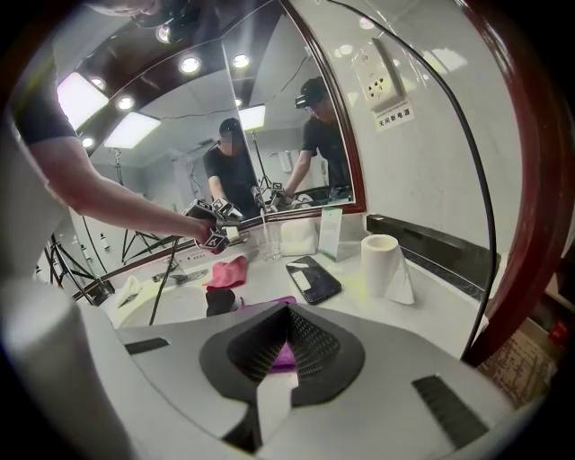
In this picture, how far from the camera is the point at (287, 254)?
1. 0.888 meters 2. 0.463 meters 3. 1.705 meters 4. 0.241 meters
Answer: 2. 0.463 meters
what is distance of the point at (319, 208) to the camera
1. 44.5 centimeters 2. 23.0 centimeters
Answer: 1. 44.5 centimeters
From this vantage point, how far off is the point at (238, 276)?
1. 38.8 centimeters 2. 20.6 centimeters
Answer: 1. 38.8 centimeters
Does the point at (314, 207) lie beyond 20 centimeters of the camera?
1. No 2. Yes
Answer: 2. Yes
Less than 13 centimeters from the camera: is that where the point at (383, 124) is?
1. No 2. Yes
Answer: 1. No
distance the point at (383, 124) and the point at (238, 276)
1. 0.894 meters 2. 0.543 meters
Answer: 2. 0.543 meters
